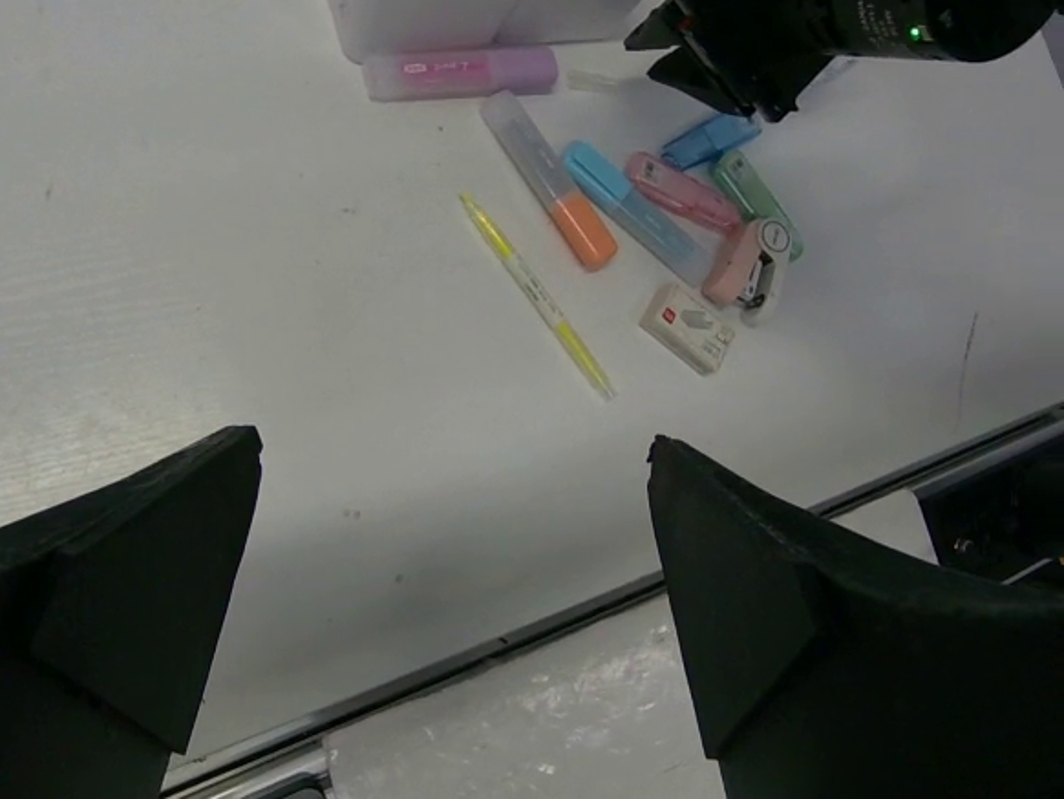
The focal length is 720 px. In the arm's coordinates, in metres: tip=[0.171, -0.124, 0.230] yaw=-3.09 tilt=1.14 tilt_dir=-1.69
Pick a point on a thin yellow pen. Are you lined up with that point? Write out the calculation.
Thin yellow pen: at (538, 297)
Where the gripper would land if it went straight down: (308, 496)
Offset right in the picture ≈ 0.121 m
Offset up in the picture ≈ 0.115 m
Picture right, in the arm's axes = (cos(yaw), sin(yaw)) = (cos(-3.09), sin(-3.09)) = (-0.999, -0.052)
Picture up, in the arm's axes = (-sin(yaw), cos(yaw)) = (0.052, -0.999)
Move = offset right * picture right + offset up * picture up = 0.121 * (-0.999, -0.052) + 0.115 * (0.052, -0.999) = (-0.115, -0.121) m
Goal = tip + move = (0.171, -0.124) + (-0.115, -0.121) = (0.056, -0.245) m
Length of the move = sqrt((-0.115)^2 + (-0.121)^2) = 0.167 m
Lined up (within 0.02 m)? 0.167 >= 0.02, so no
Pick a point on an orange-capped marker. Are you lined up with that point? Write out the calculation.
Orange-capped marker: at (551, 200)
Where the gripper would land if it went straight down: (308, 496)
Offset right in the picture ≈ 0.127 m
Offset up in the picture ≈ 0.172 m
Picture right, in the arm's axes = (cos(yaw), sin(yaw)) = (cos(-3.09), sin(-3.09)) = (-0.999, -0.052)
Picture up, in the arm's axes = (-sin(yaw), cos(yaw)) = (0.052, -0.999)
Move = offset right * picture right + offset up * picture up = 0.127 * (-0.999, -0.052) + 0.172 * (0.052, -0.999) = (-0.118, -0.178) m
Goal = tip + move = (0.171, -0.124) + (-0.118, -0.178) = (0.053, -0.302) m
Length of the move = sqrt((-0.118)^2 + (-0.178)^2) = 0.214 m
Lined up (within 0.02 m)? 0.214 >= 0.02, so no
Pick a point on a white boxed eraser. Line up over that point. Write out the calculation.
White boxed eraser: at (690, 326)
Where the gripper would land if it went straight down: (308, 496)
Offset right in the picture ≈ 0.217 m
Offset up in the picture ≈ 0.105 m
Picture right, in the arm's axes = (cos(yaw), sin(yaw)) = (cos(-3.09), sin(-3.09)) = (-0.999, -0.052)
Picture up, in the arm's axes = (-sin(yaw), cos(yaw)) = (0.052, -0.999)
Move = offset right * picture right + offset up * picture up = 0.217 * (-0.999, -0.052) + 0.105 * (0.052, -0.999) = (-0.211, -0.116) m
Goal = tip + move = (0.171, -0.124) + (-0.211, -0.116) = (-0.040, -0.240) m
Length of the move = sqrt((-0.211)^2 + (-0.116)^2) = 0.241 m
Already lined up (within 0.02 m)? 0.241 >= 0.02, so no
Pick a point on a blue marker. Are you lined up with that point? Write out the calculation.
Blue marker: at (626, 203)
Where the gripper would land if it went straight down: (308, 496)
Offset right in the picture ≈ 0.175 m
Offset up in the picture ≈ 0.177 m
Picture right, in the arm's axes = (cos(yaw), sin(yaw)) = (cos(-3.09), sin(-3.09)) = (-0.999, -0.052)
Picture up, in the arm's axes = (-sin(yaw), cos(yaw)) = (0.052, -0.999)
Move = offset right * picture right + offset up * picture up = 0.175 * (-0.999, -0.052) + 0.177 * (0.052, -0.999) = (-0.166, -0.186) m
Goal = tip + move = (0.171, -0.124) + (-0.166, -0.186) = (0.005, -0.310) m
Length of the move = sqrt((-0.166)^2 + (-0.186)^2) = 0.249 m
Lined up (within 0.02 m)? 0.249 >= 0.02, so no
